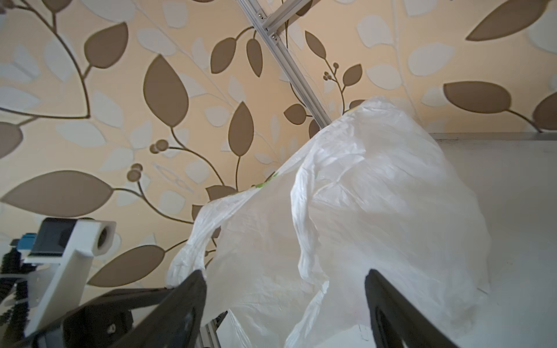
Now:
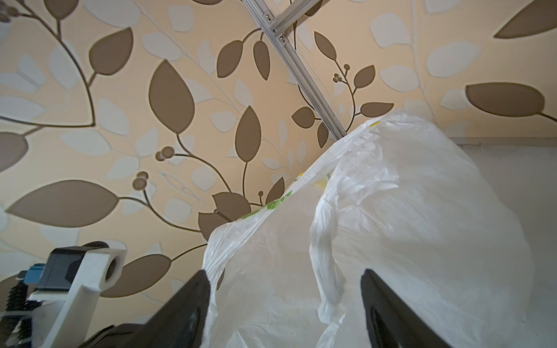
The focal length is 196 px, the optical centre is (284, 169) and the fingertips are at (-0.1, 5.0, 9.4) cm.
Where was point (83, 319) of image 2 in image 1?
[77, 282]
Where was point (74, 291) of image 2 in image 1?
[67, 256]
